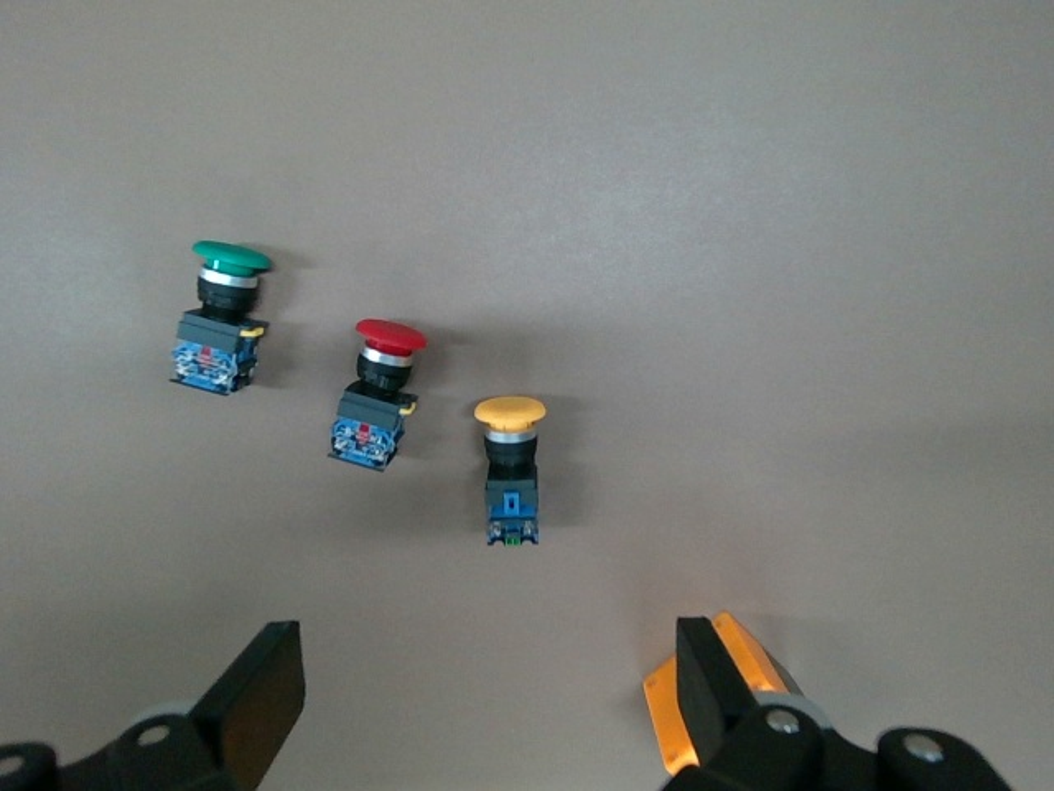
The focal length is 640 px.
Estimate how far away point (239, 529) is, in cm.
38.8
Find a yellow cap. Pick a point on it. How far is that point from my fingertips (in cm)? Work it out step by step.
Where the fingertips would meet: at (488, 630), depth ~ 16.4 cm
Yellow cap: at (511, 412), depth ~ 34.2 cm
Forward = object depth - fingertip depth = 34.2 - 16.4 = 17.8 cm
Right of the fingertips ~ 0.1 cm
Down from the fingertips ~ -5.2 cm
Distance = sqrt(forward**2 + right**2 + down**2) = sqrt(17.8**2 + 0.1**2 + (-5.2)**2) = 18.5 cm
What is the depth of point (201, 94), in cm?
34.0
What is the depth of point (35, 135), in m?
0.345
